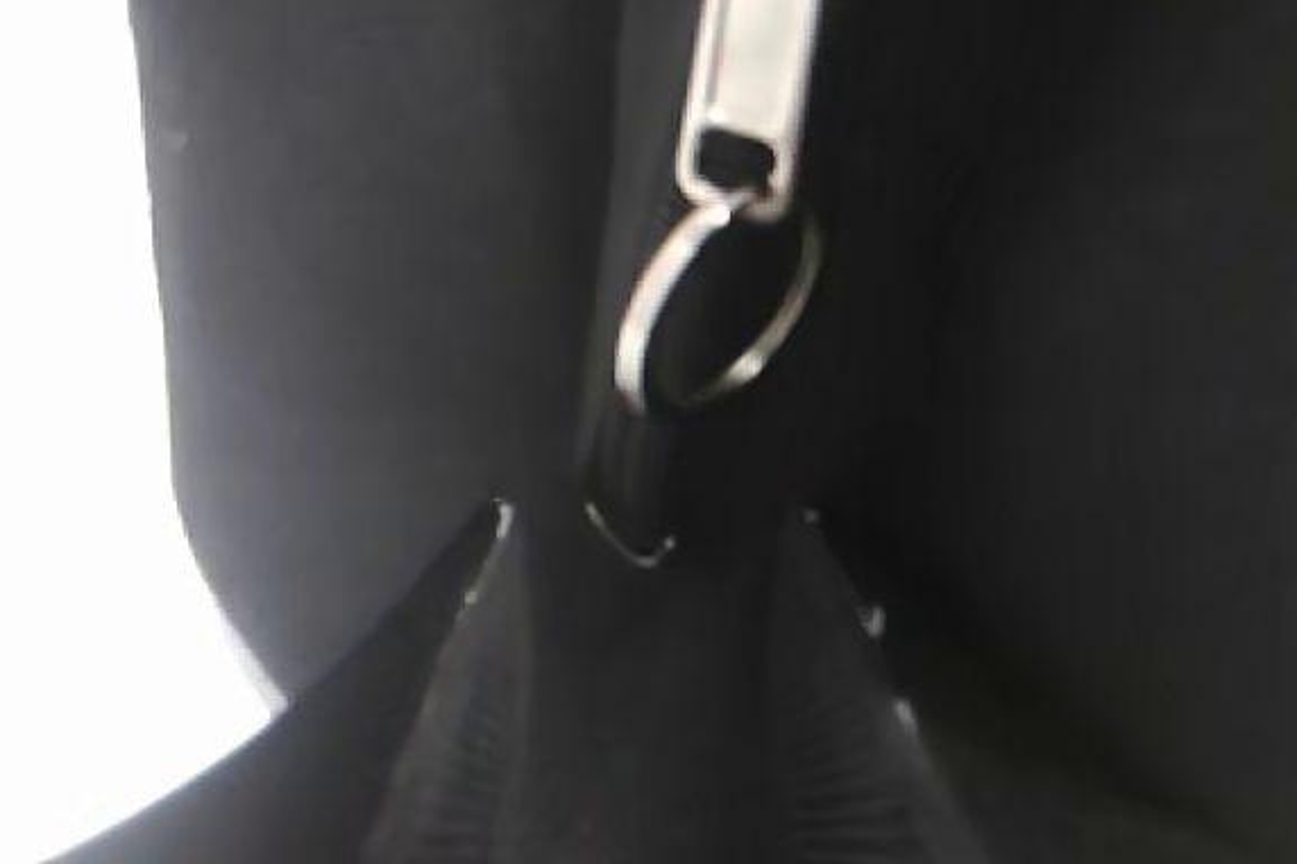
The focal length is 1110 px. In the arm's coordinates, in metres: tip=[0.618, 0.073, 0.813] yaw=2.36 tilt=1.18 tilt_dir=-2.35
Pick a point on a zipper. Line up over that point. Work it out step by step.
Zipper: pixel (733, 114)
Where the gripper would land: (658, 591)
Gap right in the picture ≈ 0.006 m
Gap up in the picture ≈ 0.013 m
Picture right, in the arm's axes = (cos(yaw), sin(yaw)) = (cos(2.36), sin(2.36)) = (-0.710, 0.704)
Picture up, in the arm's axes = (-sin(yaw), cos(yaw)) = (-0.704, -0.710)
Move = gap right × picture right + gap up × picture up = 0.006 × (-0.710, 0.704) + 0.013 × (-0.704, -0.710) = (-0.013, -0.005) m
Goal = tip + move = (0.618, 0.073) + (-0.013, -0.005) = (0.605, 0.068) m
Length of the move = √((-0.013)² + (-0.005)²) = 0.014 m
Already lined up (within 0.02 m)? 0.014 < 0.02, so yes
